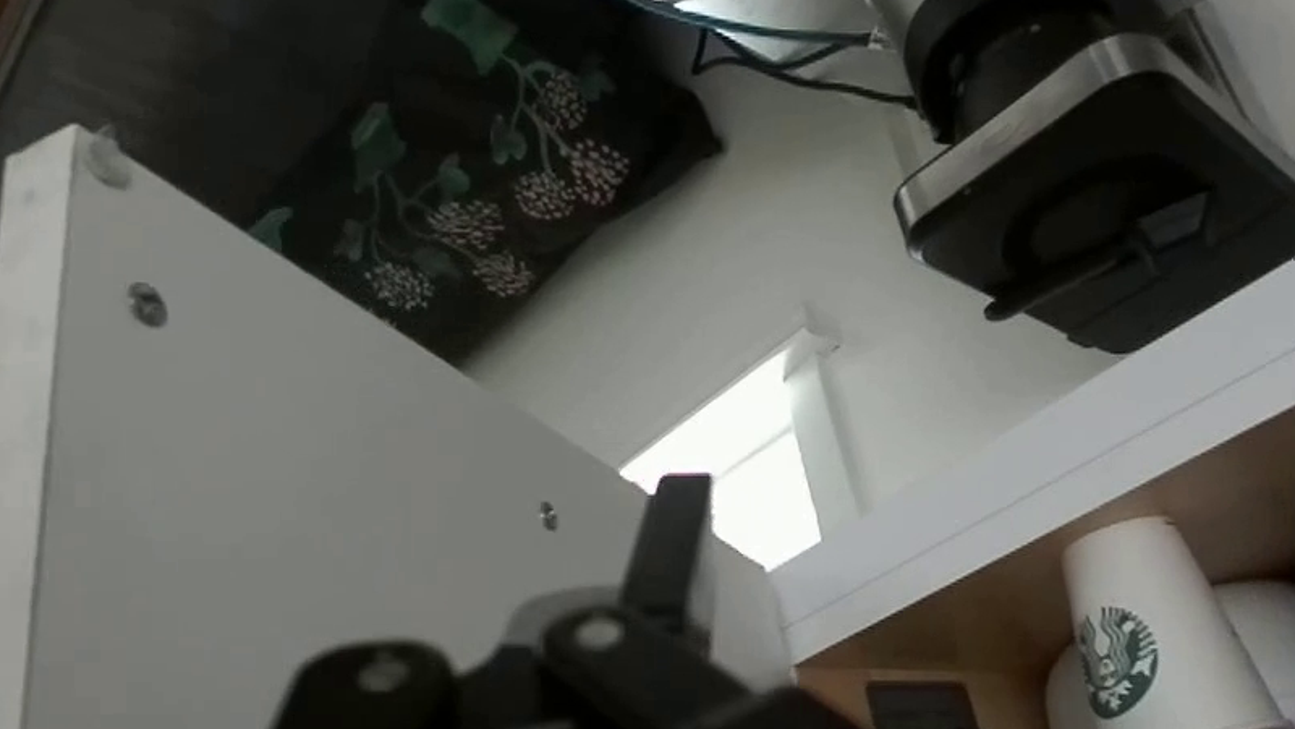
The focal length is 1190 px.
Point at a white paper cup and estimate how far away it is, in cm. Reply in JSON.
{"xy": [1184, 708], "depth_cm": 44.8}
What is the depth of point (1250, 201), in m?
0.684
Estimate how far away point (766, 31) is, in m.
0.931
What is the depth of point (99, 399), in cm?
23.1
